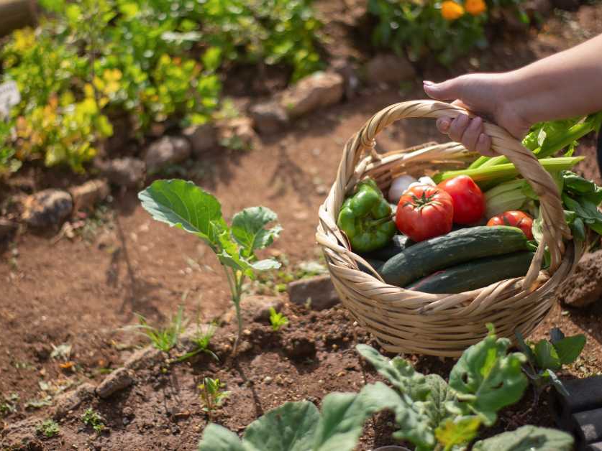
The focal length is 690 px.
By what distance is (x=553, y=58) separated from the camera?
1950 millimetres

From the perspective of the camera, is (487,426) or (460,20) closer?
(487,426)

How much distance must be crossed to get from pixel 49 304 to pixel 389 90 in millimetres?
2333

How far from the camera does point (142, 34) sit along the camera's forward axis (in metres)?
3.99

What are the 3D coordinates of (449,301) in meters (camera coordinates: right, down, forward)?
(0.43, 0.22, 2.01)

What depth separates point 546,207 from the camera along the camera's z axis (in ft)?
6.54

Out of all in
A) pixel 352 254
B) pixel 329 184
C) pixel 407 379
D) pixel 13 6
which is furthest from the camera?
pixel 13 6

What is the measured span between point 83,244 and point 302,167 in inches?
48.6

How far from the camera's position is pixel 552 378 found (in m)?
2.00

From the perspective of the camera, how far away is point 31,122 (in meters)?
3.70

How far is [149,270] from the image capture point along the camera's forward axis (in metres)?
3.34

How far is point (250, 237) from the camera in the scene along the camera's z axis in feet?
8.27

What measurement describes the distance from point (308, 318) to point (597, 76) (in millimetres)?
1470

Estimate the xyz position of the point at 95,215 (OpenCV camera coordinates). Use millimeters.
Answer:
(-1075, -55, 3610)

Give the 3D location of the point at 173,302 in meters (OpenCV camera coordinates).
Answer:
(-0.58, 0.35, 3.16)

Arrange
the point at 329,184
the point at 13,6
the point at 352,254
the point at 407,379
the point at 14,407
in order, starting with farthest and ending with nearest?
the point at 13,6 > the point at 329,184 > the point at 14,407 > the point at 352,254 > the point at 407,379

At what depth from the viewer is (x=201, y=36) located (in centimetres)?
421

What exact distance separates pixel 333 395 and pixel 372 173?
1.24m

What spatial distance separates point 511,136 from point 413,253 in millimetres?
531

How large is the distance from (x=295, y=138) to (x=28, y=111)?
4.88 ft

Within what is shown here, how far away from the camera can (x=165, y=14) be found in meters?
4.17

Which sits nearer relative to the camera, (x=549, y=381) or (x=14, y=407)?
(x=549, y=381)

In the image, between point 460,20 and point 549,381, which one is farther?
point 460,20
